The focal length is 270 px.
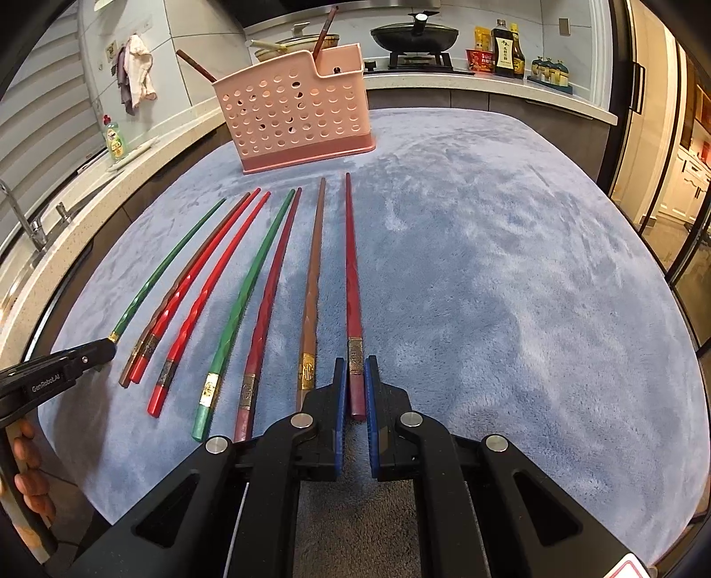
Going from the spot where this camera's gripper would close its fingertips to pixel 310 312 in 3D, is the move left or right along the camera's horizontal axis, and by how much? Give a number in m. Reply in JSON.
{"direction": "left", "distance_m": 0.028}

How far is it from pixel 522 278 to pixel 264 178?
0.297 meters

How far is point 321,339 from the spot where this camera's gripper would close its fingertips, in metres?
0.029

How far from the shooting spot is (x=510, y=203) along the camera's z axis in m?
0.197

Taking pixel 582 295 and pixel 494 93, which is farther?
pixel 494 93

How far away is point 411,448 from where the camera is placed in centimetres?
6.7

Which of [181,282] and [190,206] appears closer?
[181,282]

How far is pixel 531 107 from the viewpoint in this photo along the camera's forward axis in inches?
21.78

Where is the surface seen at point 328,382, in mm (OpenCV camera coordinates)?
(-14, 40, 128)

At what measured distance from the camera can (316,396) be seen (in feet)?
0.296

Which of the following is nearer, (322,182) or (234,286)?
(234,286)

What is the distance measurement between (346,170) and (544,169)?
0.230 metres

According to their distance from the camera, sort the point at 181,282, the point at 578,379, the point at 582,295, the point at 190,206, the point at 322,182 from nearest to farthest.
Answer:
the point at 578,379, the point at 582,295, the point at 181,282, the point at 322,182, the point at 190,206

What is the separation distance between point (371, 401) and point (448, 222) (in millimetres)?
150

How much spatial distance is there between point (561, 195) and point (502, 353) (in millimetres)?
199

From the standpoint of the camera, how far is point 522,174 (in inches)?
9.05

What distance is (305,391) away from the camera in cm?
12.3

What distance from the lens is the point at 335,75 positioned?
22.7 centimetres

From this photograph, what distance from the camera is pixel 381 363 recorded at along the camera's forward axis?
0.426 ft

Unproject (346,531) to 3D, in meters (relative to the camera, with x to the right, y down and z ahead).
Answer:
(-0.004, 0.094, 0.082)

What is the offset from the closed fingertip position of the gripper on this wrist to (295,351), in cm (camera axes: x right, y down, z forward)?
(-3.4, -0.8, 1.4)

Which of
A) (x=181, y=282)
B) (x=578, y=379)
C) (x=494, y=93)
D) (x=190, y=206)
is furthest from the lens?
(x=494, y=93)

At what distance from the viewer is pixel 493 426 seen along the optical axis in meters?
0.100

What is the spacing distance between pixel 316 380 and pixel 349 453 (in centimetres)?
4.0

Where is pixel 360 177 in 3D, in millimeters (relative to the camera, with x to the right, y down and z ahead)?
(3, -120, 255)

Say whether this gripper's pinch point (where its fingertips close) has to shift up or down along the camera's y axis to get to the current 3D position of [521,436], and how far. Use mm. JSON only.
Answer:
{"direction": "down", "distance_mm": 23}

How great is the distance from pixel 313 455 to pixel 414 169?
0.264 metres
